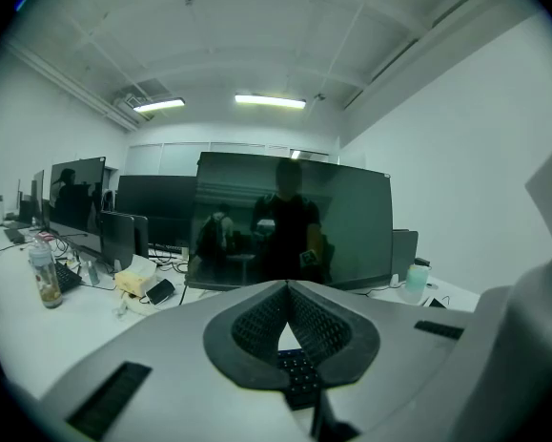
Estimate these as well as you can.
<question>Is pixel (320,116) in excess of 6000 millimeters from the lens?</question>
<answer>nope</answer>
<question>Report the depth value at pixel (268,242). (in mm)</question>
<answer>369 millimeters</answer>
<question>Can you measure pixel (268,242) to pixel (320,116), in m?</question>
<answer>3.938 meters</answer>
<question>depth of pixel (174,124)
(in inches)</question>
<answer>110.7 inches</answer>
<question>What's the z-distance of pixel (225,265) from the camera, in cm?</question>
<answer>35.6 centimeters</answer>
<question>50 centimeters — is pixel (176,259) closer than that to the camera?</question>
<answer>nope</answer>
